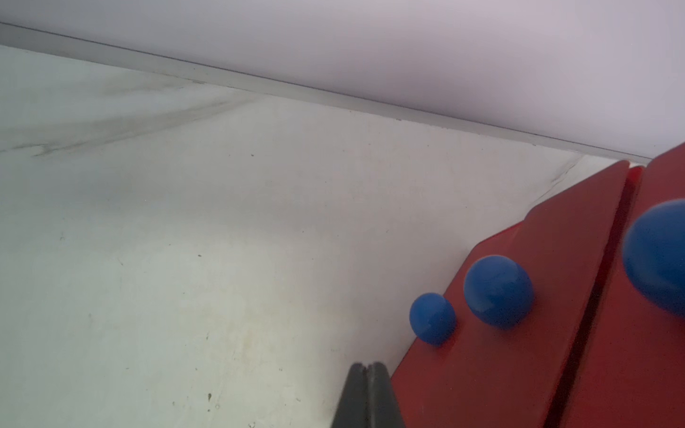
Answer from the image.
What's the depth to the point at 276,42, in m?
0.276 metres.
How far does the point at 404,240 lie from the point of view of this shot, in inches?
10.7 inches.
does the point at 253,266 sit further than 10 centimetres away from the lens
Yes.
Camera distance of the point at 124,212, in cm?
22.8 centimetres.
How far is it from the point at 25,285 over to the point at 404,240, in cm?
24.7 centimetres.
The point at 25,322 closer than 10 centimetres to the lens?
No.
